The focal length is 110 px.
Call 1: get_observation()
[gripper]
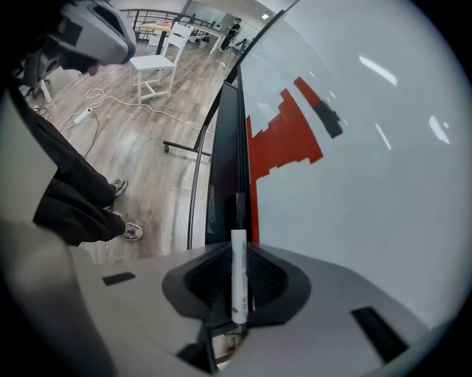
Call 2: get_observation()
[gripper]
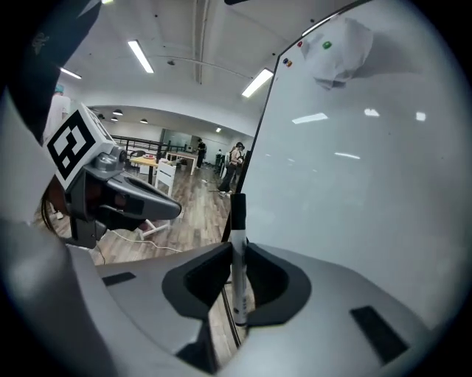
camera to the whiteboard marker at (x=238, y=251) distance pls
About 10.9 cm
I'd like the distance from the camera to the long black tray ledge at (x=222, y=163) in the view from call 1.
About 13.4 cm
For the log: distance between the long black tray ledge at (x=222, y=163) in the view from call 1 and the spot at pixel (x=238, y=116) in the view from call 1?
About 11.8 cm
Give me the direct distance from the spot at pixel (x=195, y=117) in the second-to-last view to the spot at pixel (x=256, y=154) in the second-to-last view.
About 141.4 cm
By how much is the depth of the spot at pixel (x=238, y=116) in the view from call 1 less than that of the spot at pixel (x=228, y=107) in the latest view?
298.9 cm
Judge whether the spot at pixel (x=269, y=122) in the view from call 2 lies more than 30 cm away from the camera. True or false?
True
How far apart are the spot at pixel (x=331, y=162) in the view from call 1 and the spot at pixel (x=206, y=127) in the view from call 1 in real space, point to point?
About 78.5 cm
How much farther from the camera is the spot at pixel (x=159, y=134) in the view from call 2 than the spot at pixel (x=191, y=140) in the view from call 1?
278.4 cm
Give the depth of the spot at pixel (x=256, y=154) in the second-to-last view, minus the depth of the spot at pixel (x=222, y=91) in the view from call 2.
-270.9 cm
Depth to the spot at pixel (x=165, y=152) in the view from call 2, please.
About 374.8 cm
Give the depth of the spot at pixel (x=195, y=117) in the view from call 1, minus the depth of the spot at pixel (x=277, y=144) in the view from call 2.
83.8 cm
